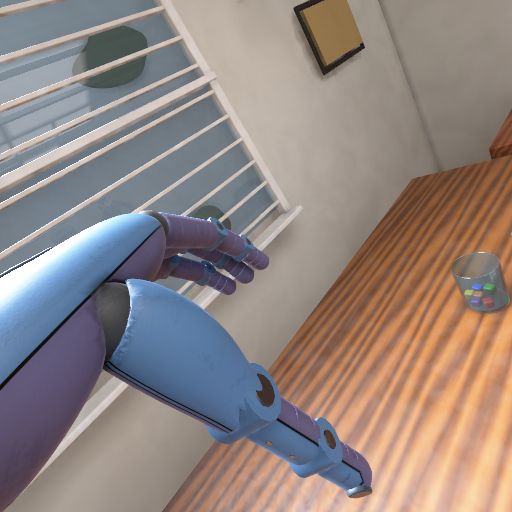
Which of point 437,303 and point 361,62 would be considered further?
point 361,62

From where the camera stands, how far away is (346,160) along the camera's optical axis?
211.2 cm

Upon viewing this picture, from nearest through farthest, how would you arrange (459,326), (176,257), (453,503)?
(176,257)
(453,503)
(459,326)

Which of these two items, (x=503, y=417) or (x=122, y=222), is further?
(x=503, y=417)

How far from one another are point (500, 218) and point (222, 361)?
1.213 meters

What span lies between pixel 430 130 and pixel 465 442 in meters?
2.946

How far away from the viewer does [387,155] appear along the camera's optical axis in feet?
7.929

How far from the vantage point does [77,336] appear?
0.068 metres

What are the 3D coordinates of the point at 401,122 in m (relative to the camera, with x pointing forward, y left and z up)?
(2.555, -1.254, 1.150)

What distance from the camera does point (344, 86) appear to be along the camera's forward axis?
6.955ft

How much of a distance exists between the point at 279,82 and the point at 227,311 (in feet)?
4.503

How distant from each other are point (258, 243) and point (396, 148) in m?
1.776

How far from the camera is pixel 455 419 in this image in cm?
59.0

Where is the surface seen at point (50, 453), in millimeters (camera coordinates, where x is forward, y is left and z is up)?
(64, 44, -42)

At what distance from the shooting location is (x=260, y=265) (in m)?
0.220

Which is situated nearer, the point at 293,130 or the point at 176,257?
the point at 176,257

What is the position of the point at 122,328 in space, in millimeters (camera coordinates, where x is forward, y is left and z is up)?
(80, 36, -19)

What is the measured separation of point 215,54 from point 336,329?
146.8 centimetres

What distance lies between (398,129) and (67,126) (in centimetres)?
247.7

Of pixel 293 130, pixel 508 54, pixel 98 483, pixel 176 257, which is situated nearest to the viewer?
pixel 176 257

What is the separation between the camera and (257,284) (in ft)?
5.378

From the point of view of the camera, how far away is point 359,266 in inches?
46.99

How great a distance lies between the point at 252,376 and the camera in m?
0.101
